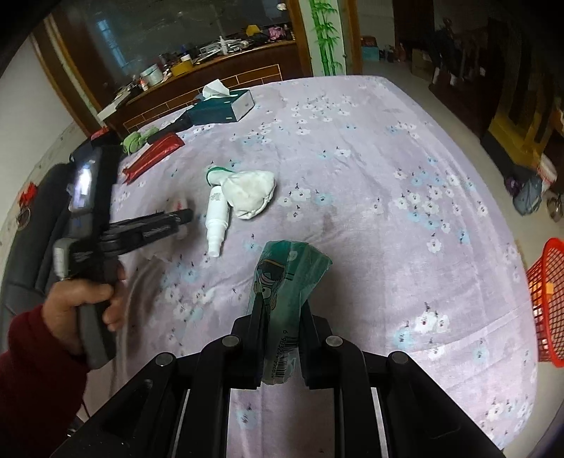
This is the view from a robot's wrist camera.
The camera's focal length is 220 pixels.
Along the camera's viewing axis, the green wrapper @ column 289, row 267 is 0.101 m out.
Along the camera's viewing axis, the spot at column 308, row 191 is 0.281 m out.
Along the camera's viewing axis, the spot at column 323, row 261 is 0.103 m out.
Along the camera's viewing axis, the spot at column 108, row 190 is 0.142 m out.
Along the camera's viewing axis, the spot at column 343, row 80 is 0.471 m out.
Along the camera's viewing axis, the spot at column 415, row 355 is 0.155 m out.
